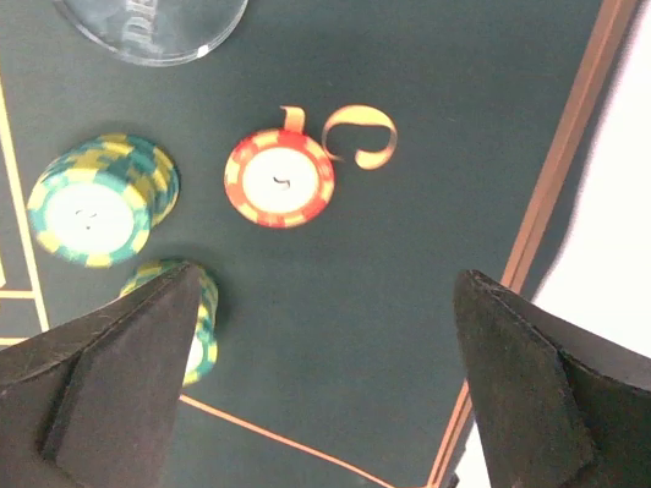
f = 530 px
required lateral move for the red striped chip = left
remaining end effector advance to the red striped chip (inches) = 2.2
